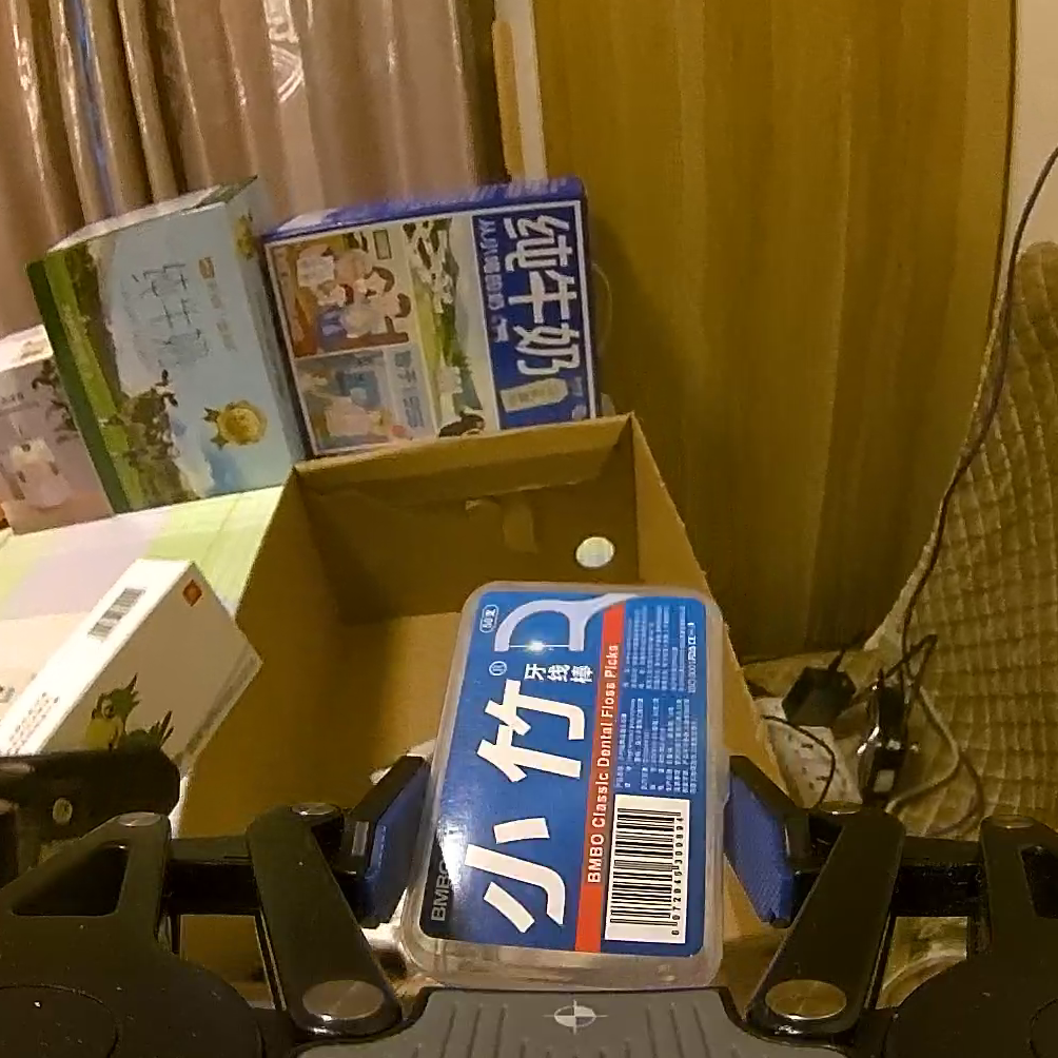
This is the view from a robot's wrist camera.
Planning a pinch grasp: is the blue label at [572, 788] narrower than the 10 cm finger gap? yes
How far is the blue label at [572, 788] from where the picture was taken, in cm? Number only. 12.2
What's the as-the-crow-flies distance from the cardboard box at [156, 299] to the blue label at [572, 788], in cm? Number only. 61.7
